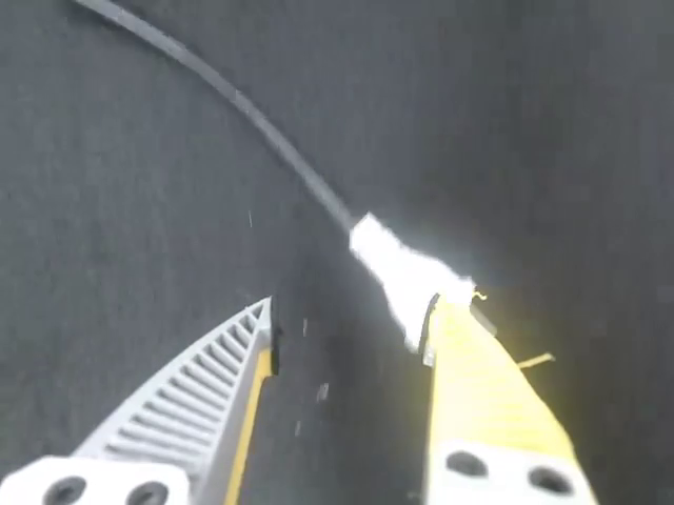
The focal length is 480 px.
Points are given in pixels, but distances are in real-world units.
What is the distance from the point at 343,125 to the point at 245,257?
2.15 inches

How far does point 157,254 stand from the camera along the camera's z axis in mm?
155

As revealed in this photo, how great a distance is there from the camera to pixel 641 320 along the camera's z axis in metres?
0.156

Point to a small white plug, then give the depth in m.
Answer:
(405,277), 0.155 m

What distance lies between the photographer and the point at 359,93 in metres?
0.161

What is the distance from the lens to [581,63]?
163 mm

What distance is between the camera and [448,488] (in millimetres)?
71

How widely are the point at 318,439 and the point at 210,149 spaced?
0.099 meters

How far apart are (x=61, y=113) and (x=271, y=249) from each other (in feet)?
0.275

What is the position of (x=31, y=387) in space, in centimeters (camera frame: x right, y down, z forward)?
(-9.2, 4.4, 15.0)

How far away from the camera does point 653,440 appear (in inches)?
5.98

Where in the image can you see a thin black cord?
(232,101)

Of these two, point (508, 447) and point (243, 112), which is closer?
point (508, 447)

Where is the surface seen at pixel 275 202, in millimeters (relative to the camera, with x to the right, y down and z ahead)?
(-16, -14, 157)

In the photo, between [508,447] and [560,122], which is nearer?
[508,447]

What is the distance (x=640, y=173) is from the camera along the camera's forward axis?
0.160 metres

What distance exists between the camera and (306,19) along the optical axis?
163mm

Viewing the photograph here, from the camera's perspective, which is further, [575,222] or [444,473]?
[575,222]

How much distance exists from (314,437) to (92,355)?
0.244 feet
